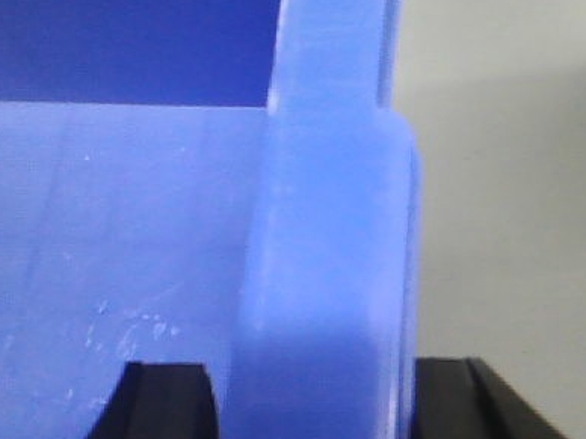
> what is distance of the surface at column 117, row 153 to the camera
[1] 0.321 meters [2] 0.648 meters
1
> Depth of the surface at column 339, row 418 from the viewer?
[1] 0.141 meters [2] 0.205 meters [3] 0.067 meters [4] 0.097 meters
4
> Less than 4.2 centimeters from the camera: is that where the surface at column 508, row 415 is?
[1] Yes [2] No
2
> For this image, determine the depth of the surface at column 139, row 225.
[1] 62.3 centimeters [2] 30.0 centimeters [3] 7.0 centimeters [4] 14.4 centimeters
2
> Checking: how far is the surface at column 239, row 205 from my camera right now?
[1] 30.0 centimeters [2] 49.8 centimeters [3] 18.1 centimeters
1
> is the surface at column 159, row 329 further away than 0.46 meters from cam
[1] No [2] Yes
1
